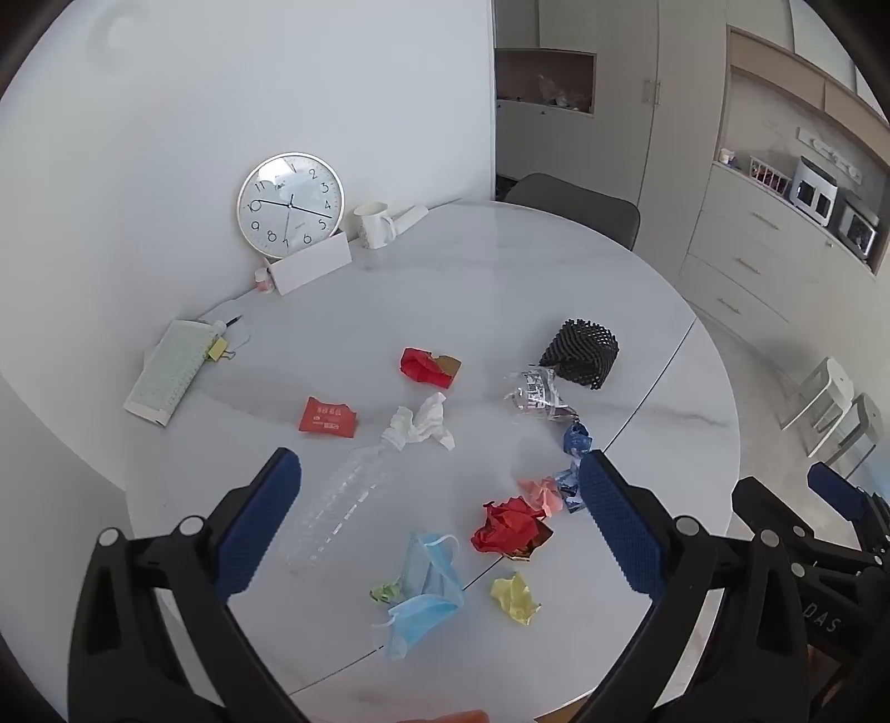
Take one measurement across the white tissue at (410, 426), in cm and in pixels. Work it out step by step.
Physical span ≈ 8.1 cm
Edges: (383, 432), (442, 421)
Span in pixels = √((442 − 383)² + (432 − 421)²) = 60 px
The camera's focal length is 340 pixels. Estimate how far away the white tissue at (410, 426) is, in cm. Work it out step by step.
Distance from the camera = focal length × physical span / span in pixels = 340 × 8.1 / 60 = 45.9 cm
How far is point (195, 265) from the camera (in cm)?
61.3
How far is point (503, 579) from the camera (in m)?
0.304
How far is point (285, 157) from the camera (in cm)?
59.8
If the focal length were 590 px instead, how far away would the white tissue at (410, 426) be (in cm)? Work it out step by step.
Distance from the camera = focal length × physical span / span in pixels = 590 × 8.1 / 60 = 79.7 cm
